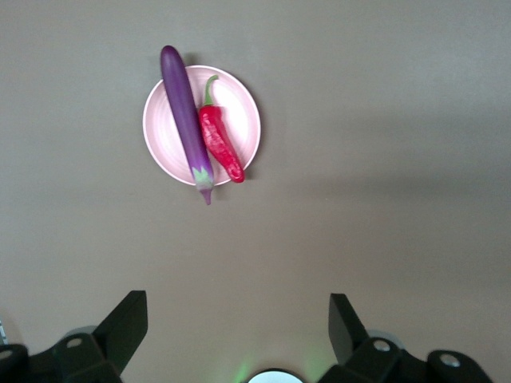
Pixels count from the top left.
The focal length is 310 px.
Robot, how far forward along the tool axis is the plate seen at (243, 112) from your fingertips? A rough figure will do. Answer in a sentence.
The plate seen at (243, 112) is 36 centimeters ahead.
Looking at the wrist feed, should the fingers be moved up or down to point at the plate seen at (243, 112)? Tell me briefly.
Needs to go up.
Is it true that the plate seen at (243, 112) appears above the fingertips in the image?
Yes.
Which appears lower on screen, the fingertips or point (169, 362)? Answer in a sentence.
In the picture, point (169, 362) appears lower than the fingertips.
